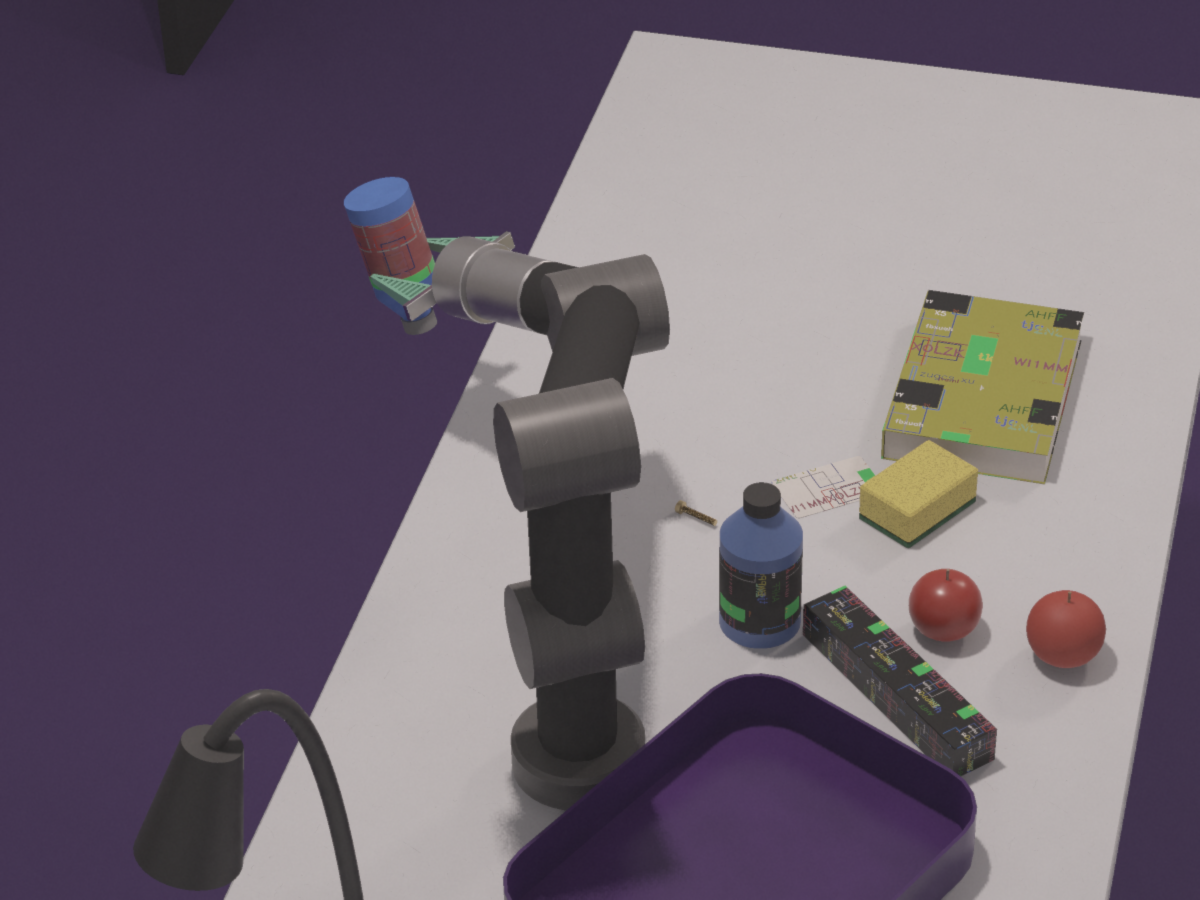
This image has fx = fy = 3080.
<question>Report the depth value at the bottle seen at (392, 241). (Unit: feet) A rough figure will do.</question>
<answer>9 ft.</answer>
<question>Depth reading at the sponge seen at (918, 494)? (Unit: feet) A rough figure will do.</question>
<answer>8 ft.</answer>
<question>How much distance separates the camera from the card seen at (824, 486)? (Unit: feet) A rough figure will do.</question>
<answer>9 ft.</answer>
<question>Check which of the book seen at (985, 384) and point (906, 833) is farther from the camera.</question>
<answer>The book seen at (985, 384).</answer>
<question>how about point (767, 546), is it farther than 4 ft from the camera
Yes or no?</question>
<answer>Yes.</answer>
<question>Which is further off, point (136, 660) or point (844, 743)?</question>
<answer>Point (136, 660).</answer>
